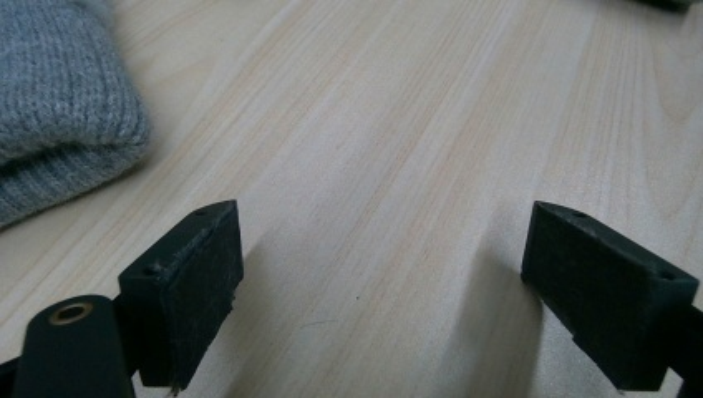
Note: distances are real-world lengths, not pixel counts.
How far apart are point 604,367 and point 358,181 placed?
0.078 m

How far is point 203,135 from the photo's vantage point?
0.127 meters

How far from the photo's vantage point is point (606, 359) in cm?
6.9

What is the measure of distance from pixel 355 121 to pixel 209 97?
5.6cm

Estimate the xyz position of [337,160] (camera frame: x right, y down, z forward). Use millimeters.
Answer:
(-5, -13, 123)

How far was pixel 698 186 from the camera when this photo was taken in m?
0.119

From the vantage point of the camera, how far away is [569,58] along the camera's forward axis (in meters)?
0.146

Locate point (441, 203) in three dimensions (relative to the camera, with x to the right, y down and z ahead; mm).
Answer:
(29, 1, 116)

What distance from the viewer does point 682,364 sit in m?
0.060

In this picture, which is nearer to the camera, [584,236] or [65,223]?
[584,236]

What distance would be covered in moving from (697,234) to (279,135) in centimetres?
13.8

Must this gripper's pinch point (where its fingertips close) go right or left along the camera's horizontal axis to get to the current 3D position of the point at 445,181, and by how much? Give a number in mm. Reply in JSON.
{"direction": "right", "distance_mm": 21}

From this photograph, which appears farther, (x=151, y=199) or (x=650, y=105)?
(x=650, y=105)

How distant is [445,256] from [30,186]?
0.400 feet

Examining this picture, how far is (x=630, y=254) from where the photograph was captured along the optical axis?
0.210 ft

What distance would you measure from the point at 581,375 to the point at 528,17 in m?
0.144

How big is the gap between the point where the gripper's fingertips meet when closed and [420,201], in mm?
14

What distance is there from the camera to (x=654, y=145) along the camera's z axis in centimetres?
12.7

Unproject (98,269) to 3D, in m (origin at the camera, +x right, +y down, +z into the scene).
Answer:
(-0.074, 0.021, 0.105)

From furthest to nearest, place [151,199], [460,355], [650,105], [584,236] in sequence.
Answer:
[650,105]
[151,199]
[460,355]
[584,236]

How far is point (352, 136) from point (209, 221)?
6.5 centimetres

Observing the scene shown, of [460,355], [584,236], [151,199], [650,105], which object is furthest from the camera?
[650,105]

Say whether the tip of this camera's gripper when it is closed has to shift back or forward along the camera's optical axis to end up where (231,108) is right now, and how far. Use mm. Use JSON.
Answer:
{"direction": "forward", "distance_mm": 19}

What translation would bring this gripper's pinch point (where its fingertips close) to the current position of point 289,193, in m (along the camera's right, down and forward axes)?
(-0.030, -0.009, 0.003)

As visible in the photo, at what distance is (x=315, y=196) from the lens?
0.382 ft

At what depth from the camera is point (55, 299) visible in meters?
0.101
